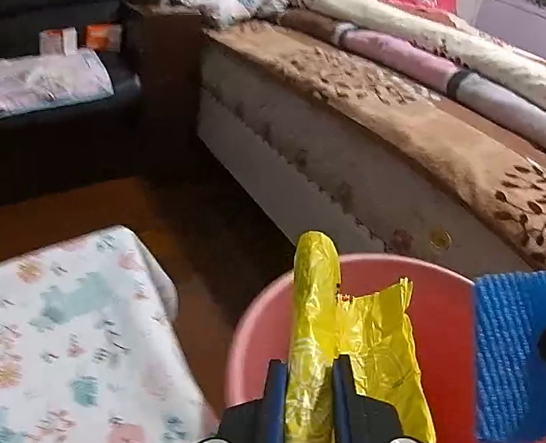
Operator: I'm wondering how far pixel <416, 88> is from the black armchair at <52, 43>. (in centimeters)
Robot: 118
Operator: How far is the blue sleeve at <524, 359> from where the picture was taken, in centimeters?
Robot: 16
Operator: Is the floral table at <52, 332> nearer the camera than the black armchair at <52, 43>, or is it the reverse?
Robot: floral table
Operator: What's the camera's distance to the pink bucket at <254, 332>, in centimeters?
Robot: 24
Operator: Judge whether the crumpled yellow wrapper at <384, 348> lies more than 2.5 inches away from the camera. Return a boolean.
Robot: true
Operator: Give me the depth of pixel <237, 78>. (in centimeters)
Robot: 104
